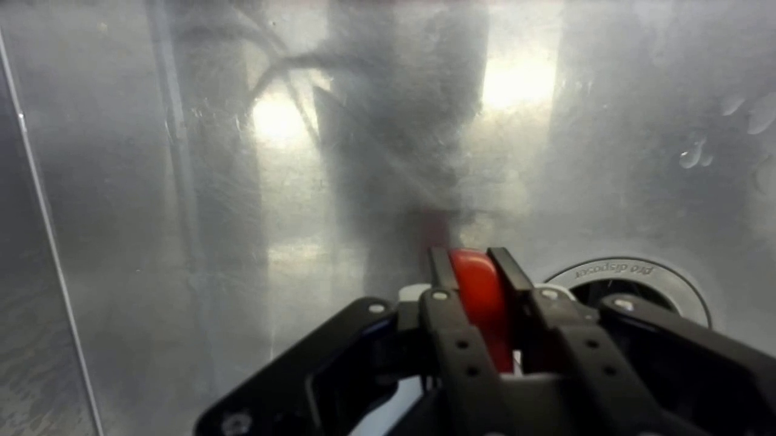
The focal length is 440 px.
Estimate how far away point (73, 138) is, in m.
0.20
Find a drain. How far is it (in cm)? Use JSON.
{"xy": [596, 279], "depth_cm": 23.6}
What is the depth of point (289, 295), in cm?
23.3
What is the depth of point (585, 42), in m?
0.20
